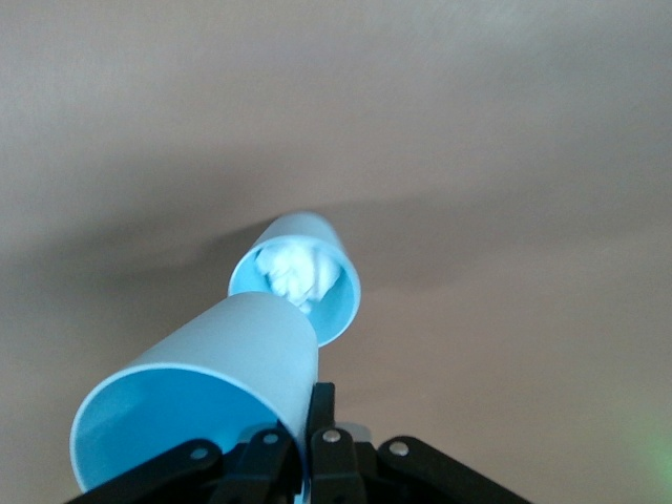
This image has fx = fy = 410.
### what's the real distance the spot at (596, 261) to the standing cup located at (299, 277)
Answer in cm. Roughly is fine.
Roughly 24 centimeters in a straight line.

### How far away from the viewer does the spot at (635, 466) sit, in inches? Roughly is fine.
I'd say 17 inches.

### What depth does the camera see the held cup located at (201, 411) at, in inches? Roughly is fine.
Around 7 inches.

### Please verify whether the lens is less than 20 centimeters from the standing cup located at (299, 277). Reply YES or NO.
NO.

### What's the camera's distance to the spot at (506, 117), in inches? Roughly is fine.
It's about 11 inches away.

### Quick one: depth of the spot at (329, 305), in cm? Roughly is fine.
That's 27 centimeters.

